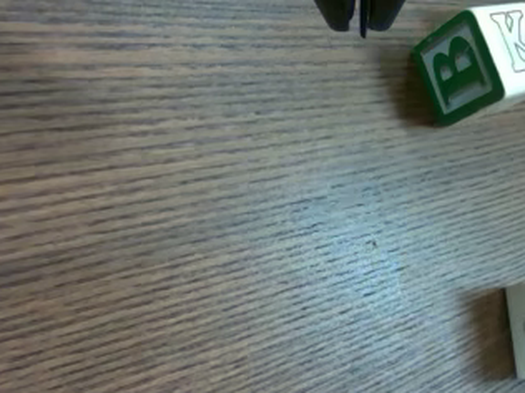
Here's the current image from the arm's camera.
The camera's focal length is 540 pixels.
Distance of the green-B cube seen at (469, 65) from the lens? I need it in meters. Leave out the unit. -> 0.156
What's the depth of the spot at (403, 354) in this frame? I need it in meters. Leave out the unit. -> 0.148
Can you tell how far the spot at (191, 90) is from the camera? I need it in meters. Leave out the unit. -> 0.142
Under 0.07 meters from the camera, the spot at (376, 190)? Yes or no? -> No.
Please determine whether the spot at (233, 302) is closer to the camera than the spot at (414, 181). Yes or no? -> Yes.
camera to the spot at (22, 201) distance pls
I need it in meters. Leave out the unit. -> 0.121
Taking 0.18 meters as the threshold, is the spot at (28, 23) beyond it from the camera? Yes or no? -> No.
